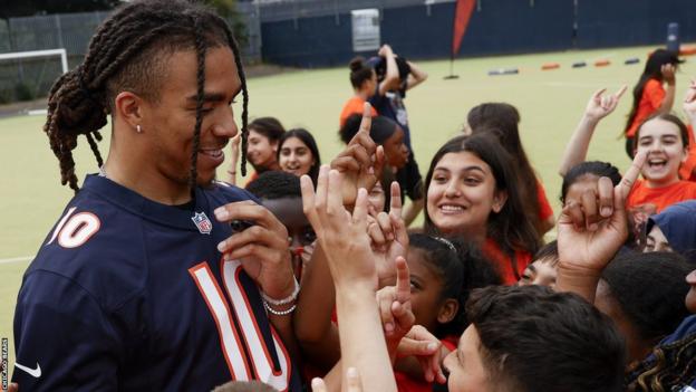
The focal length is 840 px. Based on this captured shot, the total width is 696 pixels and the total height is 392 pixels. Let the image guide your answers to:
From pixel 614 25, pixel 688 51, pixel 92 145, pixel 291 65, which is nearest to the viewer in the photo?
pixel 92 145

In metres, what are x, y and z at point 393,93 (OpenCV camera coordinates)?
(0.49, -1.12, 9.10)

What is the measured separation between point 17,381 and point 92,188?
0.47 metres

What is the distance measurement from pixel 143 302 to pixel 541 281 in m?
1.89

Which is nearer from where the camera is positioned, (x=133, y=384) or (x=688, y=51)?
(x=133, y=384)

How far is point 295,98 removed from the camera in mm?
21531

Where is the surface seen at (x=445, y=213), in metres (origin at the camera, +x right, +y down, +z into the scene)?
(0.46, 0.08, 3.97)

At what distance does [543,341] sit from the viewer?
6.66 feet

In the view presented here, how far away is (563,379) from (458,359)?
11.5 inches

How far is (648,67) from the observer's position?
28.0 ft

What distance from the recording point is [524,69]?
2492cm

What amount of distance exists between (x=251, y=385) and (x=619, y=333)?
0.98 metres

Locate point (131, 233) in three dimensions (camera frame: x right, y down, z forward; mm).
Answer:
(-503, 88, 1941)

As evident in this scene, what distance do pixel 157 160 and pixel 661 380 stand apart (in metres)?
1.54

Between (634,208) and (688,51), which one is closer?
(634,208)

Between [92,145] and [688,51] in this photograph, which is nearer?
[92,145]

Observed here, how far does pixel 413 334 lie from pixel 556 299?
2.01ft

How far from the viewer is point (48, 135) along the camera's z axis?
7.19 feet

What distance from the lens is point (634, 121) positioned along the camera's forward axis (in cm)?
816

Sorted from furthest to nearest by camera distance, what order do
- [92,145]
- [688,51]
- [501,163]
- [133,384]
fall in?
1. [688,51]
2. [501,163]
3. [92,145]
4. [133,384]

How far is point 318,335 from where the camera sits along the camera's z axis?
2357 mm

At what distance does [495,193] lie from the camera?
13.6ft

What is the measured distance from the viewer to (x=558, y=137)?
1259cm
